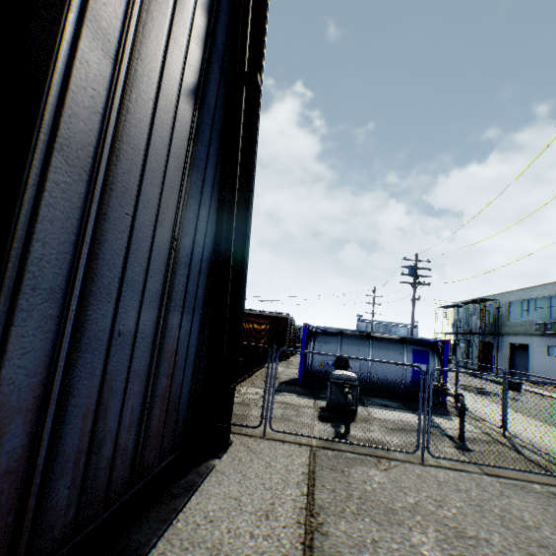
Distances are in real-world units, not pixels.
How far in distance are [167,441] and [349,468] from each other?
3.09m

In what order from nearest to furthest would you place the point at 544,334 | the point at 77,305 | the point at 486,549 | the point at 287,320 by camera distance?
the point at 77,305 < the point at 486,549 < the point at 287,320 < the point at 544,334

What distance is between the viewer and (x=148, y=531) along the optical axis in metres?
3.11

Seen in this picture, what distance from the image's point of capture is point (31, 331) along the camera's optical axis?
1.93m

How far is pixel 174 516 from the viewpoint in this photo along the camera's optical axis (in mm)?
3402

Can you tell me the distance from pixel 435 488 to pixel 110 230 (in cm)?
574

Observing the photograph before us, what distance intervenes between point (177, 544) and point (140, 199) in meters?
3.32

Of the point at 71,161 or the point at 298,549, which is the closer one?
the point at 71,161

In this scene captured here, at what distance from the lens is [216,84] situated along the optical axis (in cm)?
436

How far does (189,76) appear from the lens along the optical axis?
359 centimetres

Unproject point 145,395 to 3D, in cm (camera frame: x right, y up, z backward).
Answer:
(-138, -123, -329)

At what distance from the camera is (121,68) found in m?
2.50

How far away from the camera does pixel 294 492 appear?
424 centimetres

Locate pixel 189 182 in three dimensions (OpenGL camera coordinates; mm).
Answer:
(-1065, 1148, -3846)

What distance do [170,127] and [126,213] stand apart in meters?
1.17

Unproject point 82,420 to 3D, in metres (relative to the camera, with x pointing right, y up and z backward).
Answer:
(-1.50, -1.09, -2.42)

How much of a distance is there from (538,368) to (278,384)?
3065 cm

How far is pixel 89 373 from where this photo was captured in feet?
8.04

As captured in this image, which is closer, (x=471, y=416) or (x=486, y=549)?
(x=486, y=549)

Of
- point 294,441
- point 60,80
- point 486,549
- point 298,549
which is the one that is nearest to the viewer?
point 60,80

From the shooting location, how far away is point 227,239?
17.7 ft

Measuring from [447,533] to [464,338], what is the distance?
4893 cm

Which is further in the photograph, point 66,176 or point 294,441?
point 294,441
